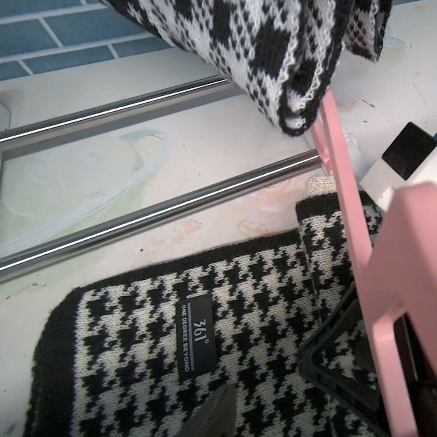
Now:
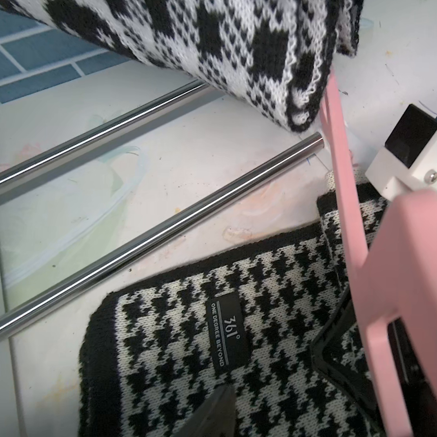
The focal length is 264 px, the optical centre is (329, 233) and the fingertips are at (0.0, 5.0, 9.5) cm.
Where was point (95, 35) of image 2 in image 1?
[126, 9]
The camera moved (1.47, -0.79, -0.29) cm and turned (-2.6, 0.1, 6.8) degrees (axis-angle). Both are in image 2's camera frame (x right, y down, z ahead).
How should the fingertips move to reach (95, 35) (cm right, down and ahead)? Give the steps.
Match in image 1: (126, 9)
Lens distortion: small, but non-square pixels can throw off triangulation
Estimated depth ≈ 17.8 cm
Right of the camera ≈ -15.8 cm
Down from the camera ≈ -12.6 cm
Offset = (right, down, depth) - fingertips = (-15.8, -12.6, 17.8) - (0.0, 5.0, 9.5) = (-15.8, -17.6, 8.3) cm
Between the fingers? no
